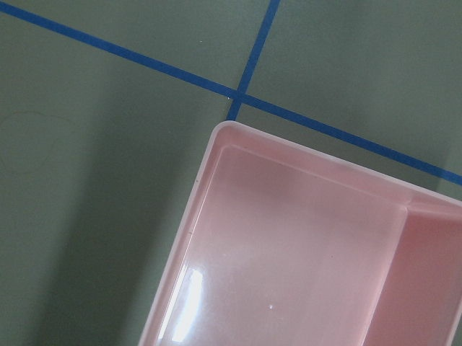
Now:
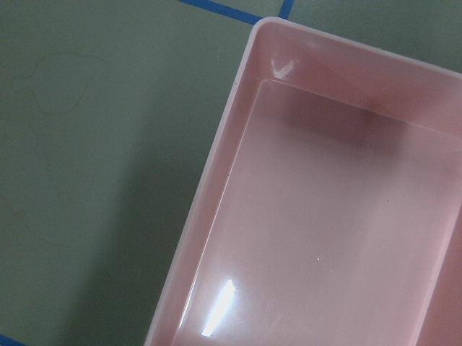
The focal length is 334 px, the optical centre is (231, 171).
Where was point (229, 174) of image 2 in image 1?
[191, 232]
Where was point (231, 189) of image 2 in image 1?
[193, 246]
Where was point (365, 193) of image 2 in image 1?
[312, 249]
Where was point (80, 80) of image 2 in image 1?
[46, 139]
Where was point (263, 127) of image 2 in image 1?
[223, 189]
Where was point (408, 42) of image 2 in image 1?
[353, 114]
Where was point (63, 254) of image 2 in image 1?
[33, 306]
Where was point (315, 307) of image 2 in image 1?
out of view
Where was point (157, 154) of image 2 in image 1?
[124, 213]
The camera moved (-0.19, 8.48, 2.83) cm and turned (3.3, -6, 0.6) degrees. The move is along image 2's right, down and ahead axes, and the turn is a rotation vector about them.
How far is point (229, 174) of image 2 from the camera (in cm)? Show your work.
Same point in image 1: (191, 232)
Lens distortion: small
Without the rotation = (191, 232) rotated by (-3.3, 6, -0.6) degrees = (227, 252)
Shift in y = 252 - 174 = 78 px
Pixels from centre = 252 - 171 = 81 px
Depth = (focal length · move down - pixels from centre · move ahead) / shift = (334 · 8.48 - 81 · 2.83) / 78 = (2832.32 - 229.23) / 78 = 2603.09 / 78 = 33.4 cm
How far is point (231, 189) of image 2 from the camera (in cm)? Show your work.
Same point in image 1: (193, 246)
Lens distortion: small
Without the rotation = (193, 246) rotated by (-3.3, 6, -0.6) degrees = (229, 266)
Shift in y = 266 - 189 = 77 px
Pixels from centre = 266 - 171 = 95 px
Depth = (focal length · move down - pixels from centre · move ahead) / shift = (334 · 8.48 - 95 · 2.83) / 77 = (2832.32 - 268.85) / 77 = 2563.47 / 77 = 33.3 cm
